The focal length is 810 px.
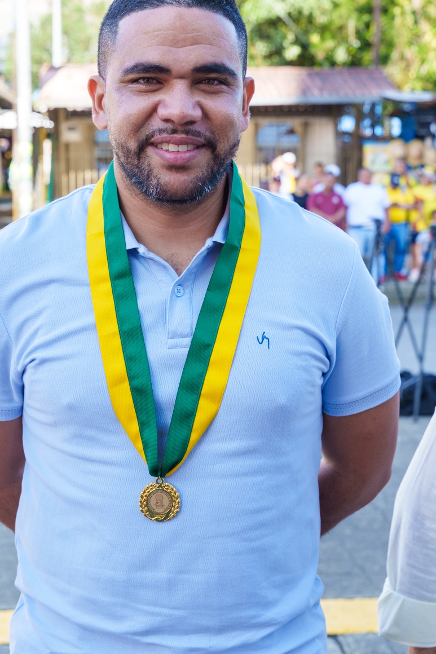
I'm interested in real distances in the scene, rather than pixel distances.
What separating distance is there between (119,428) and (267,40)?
100ft

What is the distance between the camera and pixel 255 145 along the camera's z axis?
59.2 ft

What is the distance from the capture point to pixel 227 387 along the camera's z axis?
5.36 feet

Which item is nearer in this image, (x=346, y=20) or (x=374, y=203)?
(x=374, y=203)

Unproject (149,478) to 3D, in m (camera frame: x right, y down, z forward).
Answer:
(-0.14, 0.30, 1.61)

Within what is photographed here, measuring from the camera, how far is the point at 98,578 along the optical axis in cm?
161

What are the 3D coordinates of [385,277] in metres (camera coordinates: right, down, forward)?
(2.67, -0.80, 12.94)

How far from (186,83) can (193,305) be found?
0.47 m

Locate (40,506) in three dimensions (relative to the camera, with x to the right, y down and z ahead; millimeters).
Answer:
(-371, 375, 1705)

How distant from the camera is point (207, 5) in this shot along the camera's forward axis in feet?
5.55

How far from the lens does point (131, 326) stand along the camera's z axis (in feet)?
5.38

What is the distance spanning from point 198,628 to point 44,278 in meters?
0.77

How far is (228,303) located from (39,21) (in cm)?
6422

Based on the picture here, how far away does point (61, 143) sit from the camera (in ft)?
57.1

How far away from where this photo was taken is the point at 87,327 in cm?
168

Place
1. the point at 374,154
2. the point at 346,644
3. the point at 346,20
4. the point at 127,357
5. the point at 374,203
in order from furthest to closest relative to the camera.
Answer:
the point at 346,20, the point at 374,154, the point at 374,203, the point at 346,644, the point at 127,357

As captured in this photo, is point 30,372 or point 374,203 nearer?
point 30,372

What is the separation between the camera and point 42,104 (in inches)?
647

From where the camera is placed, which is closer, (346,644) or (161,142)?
(161,142)

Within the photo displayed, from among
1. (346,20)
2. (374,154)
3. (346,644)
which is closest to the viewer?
(346,644)

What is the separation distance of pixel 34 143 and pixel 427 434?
1898 centimetres

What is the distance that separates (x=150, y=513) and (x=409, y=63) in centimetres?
3089

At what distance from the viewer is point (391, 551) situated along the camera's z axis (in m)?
1.89
